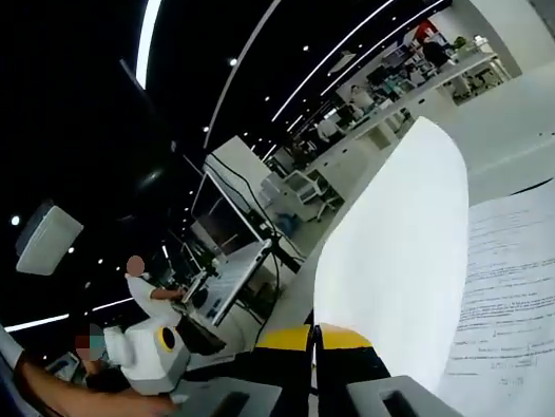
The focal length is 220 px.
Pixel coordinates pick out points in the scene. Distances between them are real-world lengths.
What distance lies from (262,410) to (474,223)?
0.328 m

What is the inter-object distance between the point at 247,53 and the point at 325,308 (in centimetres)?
350.5

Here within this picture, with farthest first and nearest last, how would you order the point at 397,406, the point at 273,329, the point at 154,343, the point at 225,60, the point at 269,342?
the point at 225,60 > the point at 273,329 > the point at 154,343 > the point at 269,342 > the point at 397,406

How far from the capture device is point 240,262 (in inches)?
24.86

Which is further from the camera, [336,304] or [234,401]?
[336,304]

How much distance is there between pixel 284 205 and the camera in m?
3.973

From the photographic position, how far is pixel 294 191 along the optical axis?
3559 mm

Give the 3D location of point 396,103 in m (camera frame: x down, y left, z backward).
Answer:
(-1.407, -1.469, -2.367)

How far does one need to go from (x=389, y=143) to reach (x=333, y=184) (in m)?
1.108

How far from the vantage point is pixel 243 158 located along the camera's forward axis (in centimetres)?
470.3

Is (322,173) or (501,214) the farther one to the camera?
(322,173)

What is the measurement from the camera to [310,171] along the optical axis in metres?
3.316

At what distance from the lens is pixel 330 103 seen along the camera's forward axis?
4971mm

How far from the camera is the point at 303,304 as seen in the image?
460mm

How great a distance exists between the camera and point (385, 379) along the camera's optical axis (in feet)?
0.168

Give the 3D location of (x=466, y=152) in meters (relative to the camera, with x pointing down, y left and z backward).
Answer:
(-0.149, -0.438, -0.375)

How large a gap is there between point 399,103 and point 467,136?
2.217 meters

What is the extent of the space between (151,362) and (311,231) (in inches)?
126.18

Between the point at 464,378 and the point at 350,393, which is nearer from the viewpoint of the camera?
the point at 350,393

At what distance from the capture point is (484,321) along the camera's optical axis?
4.64 inches

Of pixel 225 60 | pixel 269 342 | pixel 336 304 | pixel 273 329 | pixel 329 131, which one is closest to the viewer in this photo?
pixel 269 342

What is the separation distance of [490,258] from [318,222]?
329.2cm

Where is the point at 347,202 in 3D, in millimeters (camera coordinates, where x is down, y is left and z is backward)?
(-26, -258, -796)
